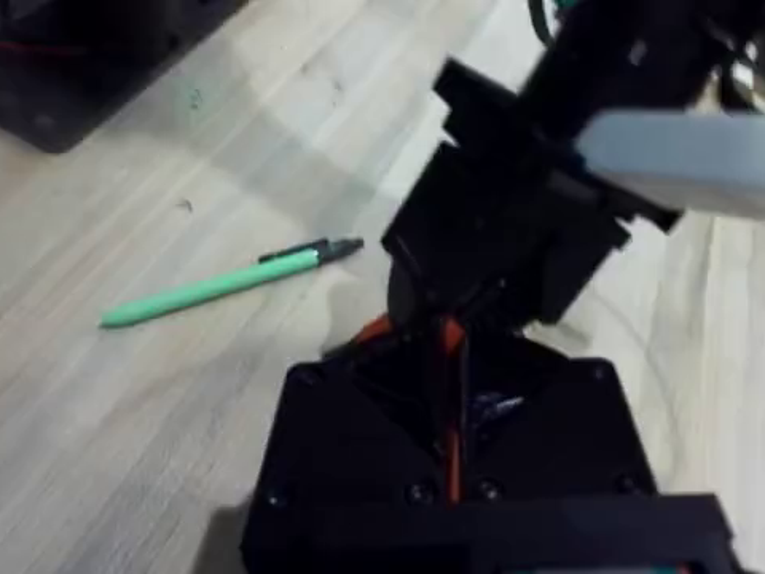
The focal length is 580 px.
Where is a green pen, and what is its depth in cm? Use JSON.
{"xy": [225, 284], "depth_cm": 31.8}
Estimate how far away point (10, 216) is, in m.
0.29
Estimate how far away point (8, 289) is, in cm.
27.8
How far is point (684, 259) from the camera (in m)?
0.50
